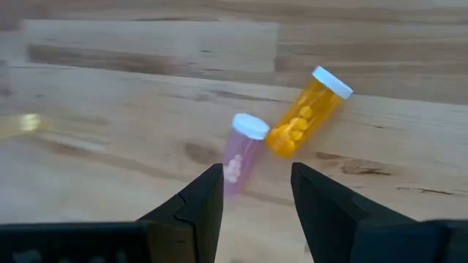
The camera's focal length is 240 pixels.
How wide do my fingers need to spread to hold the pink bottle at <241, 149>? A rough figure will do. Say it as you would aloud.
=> three centimetres
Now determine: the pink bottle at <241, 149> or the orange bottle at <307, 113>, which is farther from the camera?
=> the pink bottle
